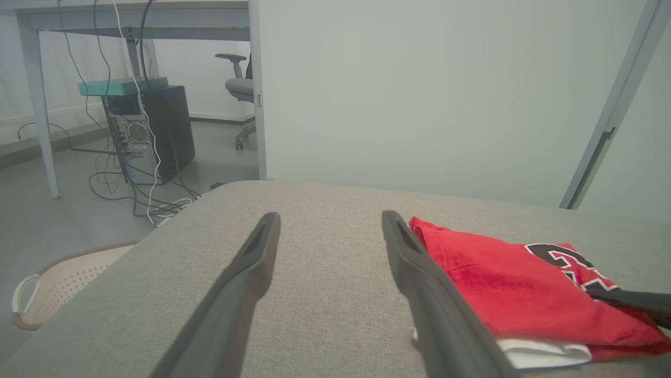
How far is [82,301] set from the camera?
0.820 feet

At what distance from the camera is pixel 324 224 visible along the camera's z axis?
38.4 centimetres

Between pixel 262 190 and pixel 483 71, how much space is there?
0.66 meters

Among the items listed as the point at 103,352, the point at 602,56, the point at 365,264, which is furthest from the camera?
the point at 602,56

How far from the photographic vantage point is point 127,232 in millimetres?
1033

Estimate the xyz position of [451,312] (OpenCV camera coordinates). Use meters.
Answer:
(0.028, 0.027, 0.063)

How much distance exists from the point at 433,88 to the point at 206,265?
70.7cm

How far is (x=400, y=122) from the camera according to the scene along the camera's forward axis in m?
0.76

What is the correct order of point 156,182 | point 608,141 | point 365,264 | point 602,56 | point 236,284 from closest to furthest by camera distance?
1. point 236,284
2. point 365,264
3. point 602,56
4. point 608,141
5. point 156,182

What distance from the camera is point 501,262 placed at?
0.25 metres

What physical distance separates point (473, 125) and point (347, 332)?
2.368 feet

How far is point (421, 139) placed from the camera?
77.4cm

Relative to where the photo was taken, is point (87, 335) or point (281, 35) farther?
point (281, 35)

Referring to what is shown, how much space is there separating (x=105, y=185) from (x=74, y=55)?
936mm

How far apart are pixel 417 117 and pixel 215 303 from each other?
0.78 meters

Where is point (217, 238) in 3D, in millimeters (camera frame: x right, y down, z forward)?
(-159, 51, 345)

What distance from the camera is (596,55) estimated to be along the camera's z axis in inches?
24.71

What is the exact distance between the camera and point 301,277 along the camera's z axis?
0.28 m

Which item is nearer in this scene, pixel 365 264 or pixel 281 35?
pixel 365 264

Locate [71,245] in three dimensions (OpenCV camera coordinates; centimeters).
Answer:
(-101.9, 17.2, 94.4)

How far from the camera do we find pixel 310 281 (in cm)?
28.0

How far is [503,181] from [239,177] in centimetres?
145.4

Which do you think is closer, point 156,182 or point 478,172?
point 478,172
